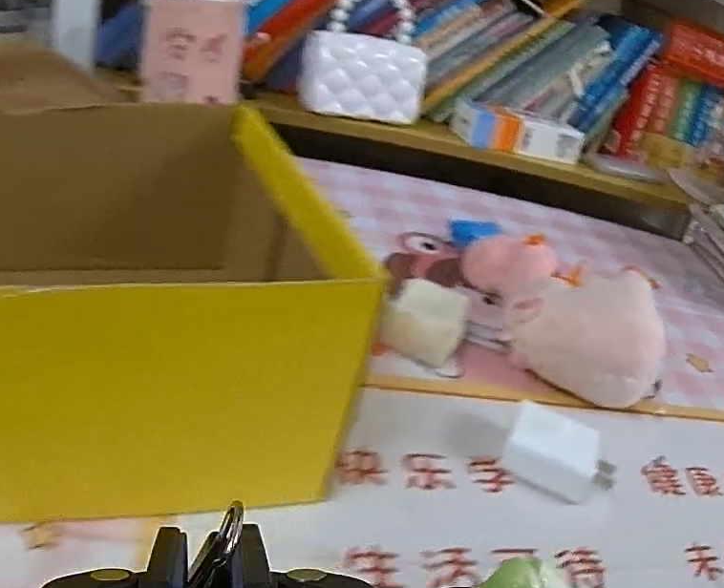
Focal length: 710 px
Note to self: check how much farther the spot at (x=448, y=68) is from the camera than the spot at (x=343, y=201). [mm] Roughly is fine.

around 136 millimeters

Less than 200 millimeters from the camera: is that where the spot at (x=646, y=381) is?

nope

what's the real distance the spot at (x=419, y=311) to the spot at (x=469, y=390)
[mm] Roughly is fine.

around 56 millimeters

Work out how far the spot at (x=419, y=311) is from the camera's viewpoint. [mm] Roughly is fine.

around 433 millimeters

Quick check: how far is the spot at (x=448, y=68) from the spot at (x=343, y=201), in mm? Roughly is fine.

around 247 millimeters

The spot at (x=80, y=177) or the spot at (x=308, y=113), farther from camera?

the spot at (x=308, y=113)

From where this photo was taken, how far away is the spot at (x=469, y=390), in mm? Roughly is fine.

around 423 millimeters

